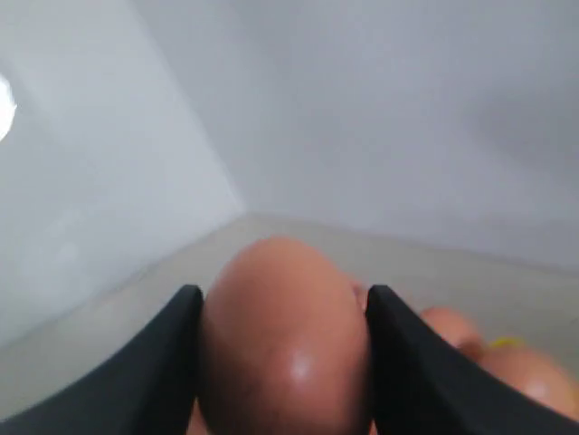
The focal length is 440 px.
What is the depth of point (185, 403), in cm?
10.2
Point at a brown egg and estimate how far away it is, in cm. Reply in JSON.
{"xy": [284, 342], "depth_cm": 8.9}
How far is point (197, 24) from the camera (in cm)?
64.5
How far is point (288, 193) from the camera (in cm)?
71.2
